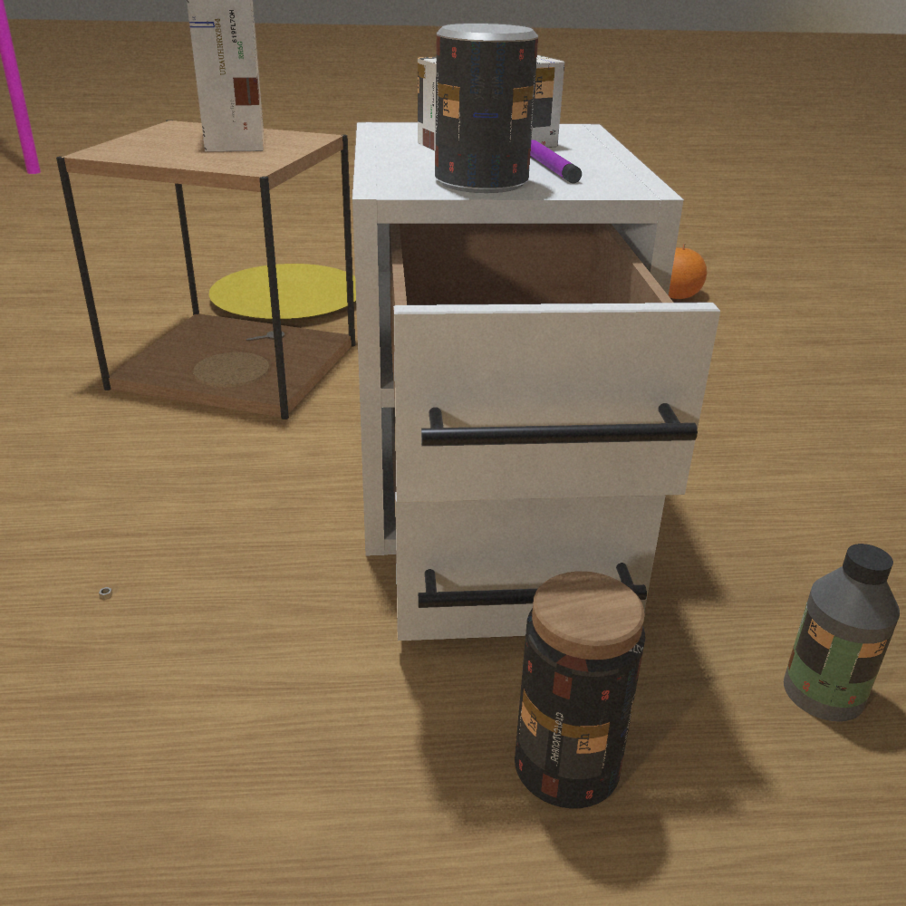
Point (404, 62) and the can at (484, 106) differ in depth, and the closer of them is the can at (484, 106).
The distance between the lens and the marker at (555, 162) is 28.0 in.
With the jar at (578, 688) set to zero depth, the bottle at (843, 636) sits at 3.7 in.
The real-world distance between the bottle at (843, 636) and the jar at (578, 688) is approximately 8.7 in.
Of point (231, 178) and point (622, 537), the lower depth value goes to point (622, 537).
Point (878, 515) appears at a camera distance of 34.9 in.
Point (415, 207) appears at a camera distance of 25.4 in.
